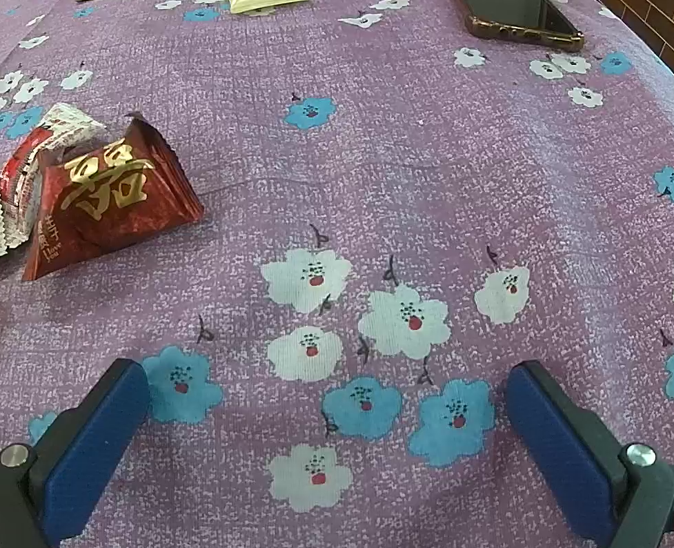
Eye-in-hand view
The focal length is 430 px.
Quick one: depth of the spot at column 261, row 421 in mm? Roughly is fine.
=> 108
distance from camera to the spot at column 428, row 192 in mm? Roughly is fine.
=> 149
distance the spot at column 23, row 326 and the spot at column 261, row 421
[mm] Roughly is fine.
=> 92
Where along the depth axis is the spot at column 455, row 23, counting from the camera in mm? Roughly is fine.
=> 220
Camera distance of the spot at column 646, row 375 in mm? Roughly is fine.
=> 107
